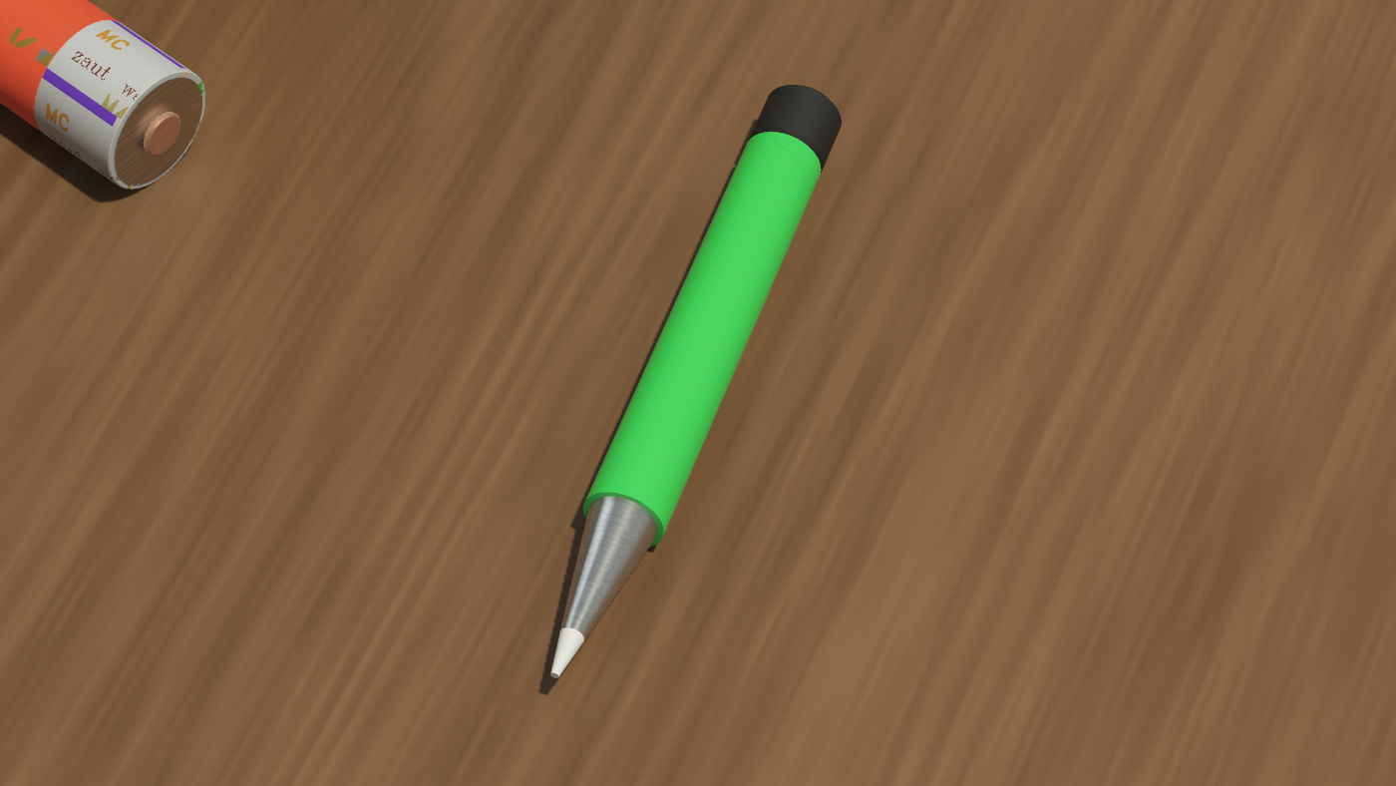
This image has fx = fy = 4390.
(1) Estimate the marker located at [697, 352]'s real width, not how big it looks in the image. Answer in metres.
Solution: approximately 0.012m
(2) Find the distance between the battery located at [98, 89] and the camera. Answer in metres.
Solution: approximately 0.669m
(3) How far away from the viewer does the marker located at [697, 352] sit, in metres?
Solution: approximately 0.647m
